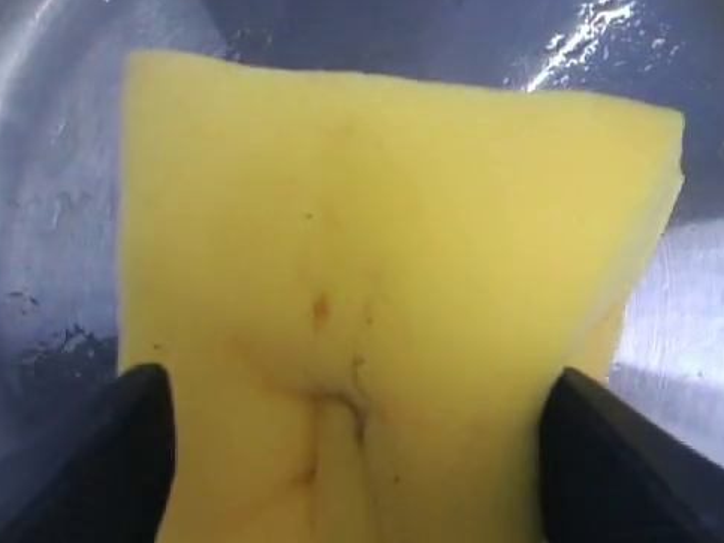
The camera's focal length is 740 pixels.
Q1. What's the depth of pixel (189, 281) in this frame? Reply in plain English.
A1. Pixel (189, 281) appears at a camera distance of 11.9 centimeters.

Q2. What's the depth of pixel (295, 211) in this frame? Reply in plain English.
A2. Pixel (295, 211) appears at a camera distance of 11.6 centimeters.

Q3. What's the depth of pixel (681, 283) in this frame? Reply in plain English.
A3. Pixel (681, 283) appears at a camera distance of 16.6 centimeters.

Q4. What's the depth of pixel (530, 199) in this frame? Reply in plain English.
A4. Pixel (530, 199) appears at a camera distance of 11.1 centimeters.

